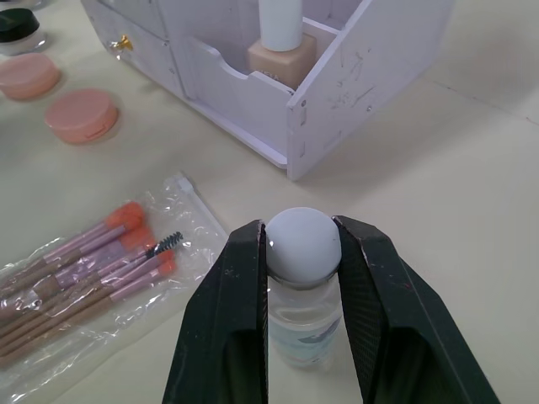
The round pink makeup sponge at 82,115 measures 5.2 cm across.
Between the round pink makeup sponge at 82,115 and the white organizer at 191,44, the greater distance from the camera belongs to the round pink makeup sponge.
